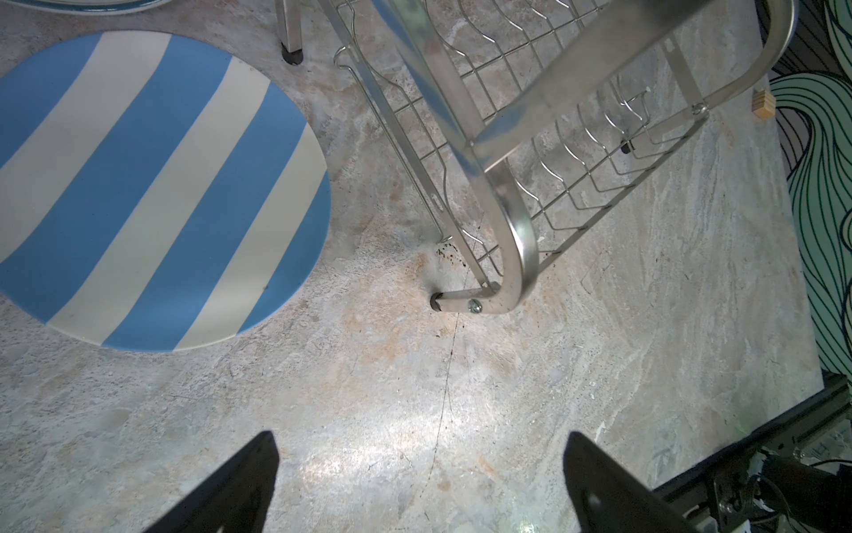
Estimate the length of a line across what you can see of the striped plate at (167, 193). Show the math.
Physical size: about 20.5 cm
Edge pixels: (165, 33), (165, 351)
Apparent size = 351 - 33 = 318 px
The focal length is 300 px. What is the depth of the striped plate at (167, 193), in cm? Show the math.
Depth = focal length * physical size / apparent size = 300 * 20.5 / 318 = 19.3 cm
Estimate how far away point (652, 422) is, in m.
0.351
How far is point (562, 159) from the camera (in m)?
0.335
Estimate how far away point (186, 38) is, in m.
0.212
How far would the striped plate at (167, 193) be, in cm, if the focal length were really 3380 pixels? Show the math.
Depth = focal length * physical size / apparent size = 3380 * 20.5 / 318 = 217.9 cm
